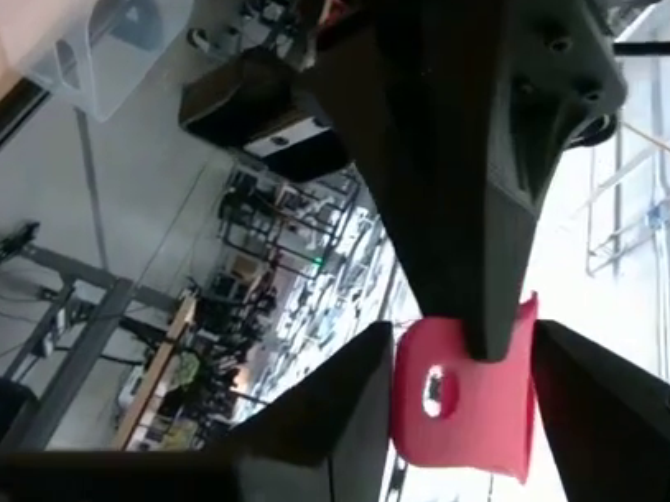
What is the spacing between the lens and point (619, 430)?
0.218 feet

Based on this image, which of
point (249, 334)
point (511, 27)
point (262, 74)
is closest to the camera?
point (511, 27)

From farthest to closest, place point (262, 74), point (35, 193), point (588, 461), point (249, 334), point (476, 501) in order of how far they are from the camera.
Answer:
point (249, 334) → point (476, 501) → point (35, 193) → point (262, 74) → point (588, 461)

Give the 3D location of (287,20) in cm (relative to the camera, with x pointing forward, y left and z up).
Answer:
(371.1, 31.3, 156.6)

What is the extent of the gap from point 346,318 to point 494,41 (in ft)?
16.41

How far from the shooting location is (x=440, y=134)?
0.379 ft

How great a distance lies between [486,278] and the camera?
10.6 cm

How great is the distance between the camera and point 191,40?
329.9cm

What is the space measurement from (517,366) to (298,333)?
15.954ft

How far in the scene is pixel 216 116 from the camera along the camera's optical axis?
0.564 feet

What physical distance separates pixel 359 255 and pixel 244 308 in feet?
3.84

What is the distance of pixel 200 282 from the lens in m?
5.01

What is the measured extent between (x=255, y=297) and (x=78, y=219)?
2.14 meters

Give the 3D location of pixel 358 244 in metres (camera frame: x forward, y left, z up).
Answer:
(5.233, -0.239, 0.064)

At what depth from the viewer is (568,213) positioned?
3750 millimetres

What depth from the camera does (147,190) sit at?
3.77m

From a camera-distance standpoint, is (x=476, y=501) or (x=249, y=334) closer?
(x=476, y=501)

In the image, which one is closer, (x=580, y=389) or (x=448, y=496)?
(x=580, y=389)

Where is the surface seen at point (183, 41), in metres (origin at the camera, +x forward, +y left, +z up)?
(3.224, 0.857, 1.204)

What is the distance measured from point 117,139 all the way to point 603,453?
10.525 ft

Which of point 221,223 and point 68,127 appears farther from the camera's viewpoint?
point 221,223

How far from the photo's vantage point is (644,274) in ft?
9.56

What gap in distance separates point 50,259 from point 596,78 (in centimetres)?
314.5
